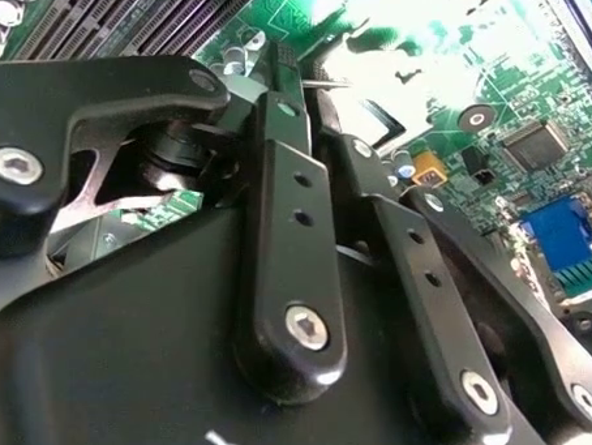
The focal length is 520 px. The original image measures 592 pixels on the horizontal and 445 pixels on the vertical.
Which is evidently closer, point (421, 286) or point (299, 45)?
point (421, 286)

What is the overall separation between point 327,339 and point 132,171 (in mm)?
69

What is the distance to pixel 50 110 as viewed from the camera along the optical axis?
8.2cm

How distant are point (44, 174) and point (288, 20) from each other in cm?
9.0

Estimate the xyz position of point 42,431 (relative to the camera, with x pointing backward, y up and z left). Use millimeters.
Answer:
(-50, -21, 26)

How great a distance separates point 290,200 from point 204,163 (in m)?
0.039

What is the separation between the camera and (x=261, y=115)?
0.381 feet

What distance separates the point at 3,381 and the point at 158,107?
2.54 inches

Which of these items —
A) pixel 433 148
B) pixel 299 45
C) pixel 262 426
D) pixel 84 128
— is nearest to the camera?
pixel 262 426

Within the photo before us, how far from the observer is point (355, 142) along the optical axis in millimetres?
133

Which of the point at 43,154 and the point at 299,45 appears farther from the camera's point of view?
the point at 299,45

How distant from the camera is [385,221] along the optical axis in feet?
0.341

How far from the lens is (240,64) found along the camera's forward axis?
14.7 cm

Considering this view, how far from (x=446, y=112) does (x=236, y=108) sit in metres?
0.077

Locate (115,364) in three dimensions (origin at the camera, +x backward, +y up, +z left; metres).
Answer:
(-0.059, -0.017, 0.021)

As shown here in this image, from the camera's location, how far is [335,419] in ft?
0.229

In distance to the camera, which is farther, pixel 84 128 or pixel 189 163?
pixel 189 163

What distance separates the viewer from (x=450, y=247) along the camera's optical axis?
0.118 m

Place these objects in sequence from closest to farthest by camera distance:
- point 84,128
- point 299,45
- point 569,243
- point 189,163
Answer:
point 84,128, point 189,163, point 299,45, point 569,243

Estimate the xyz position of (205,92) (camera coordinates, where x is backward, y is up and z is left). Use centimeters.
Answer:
(-11.4, 2.9, 2.0)

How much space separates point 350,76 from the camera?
0.511 ft

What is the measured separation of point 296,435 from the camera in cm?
6.5
